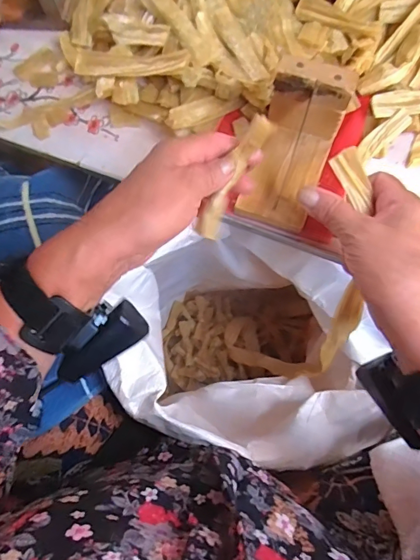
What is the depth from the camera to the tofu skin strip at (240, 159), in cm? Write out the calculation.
Edges: (265, 116), (200, 236)
Actual span across the line of sight ≈ 10.1 cm
Span in the image = √((265 − 200)² + (236 − 116)²) = 136 px
Focal length ≈ 410 px
Distance = focal length × actual span / span in the image = 410 × 10.1 / 136 = 30.4 cm
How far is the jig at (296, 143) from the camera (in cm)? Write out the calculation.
Edges: (321, 62), (270, 224)
Actual span across the line of sight ≈ 13.7 cm
Span in the image = √((321 − 270)² + (224 − 62)²) = 170 px
Distance = focal length × actual span / span in the image = 410 × 13.7 / 170 = 33.0 cm
